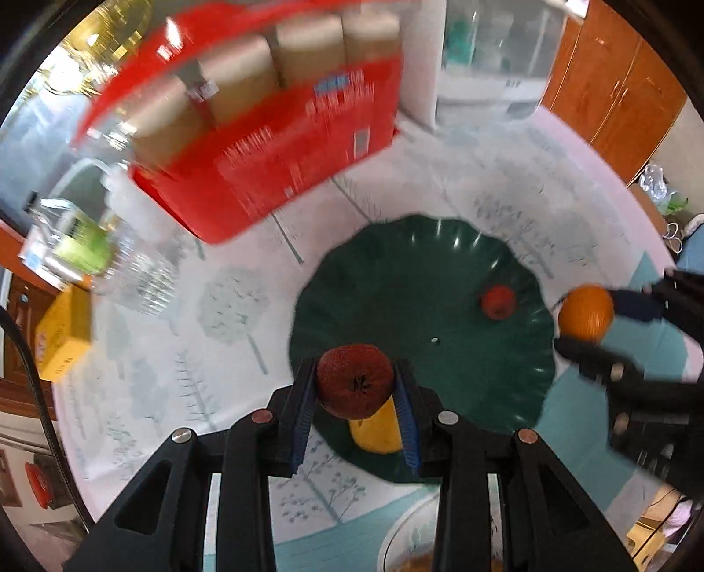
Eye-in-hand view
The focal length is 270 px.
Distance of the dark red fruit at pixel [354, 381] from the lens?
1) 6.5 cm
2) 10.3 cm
2
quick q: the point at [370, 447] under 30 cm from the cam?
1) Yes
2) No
1
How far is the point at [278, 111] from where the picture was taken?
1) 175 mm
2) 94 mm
1
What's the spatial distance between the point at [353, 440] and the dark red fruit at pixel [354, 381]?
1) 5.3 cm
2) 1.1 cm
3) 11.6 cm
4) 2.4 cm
3
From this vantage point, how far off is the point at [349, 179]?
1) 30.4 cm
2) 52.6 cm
1
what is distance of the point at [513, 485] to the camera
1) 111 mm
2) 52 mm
2
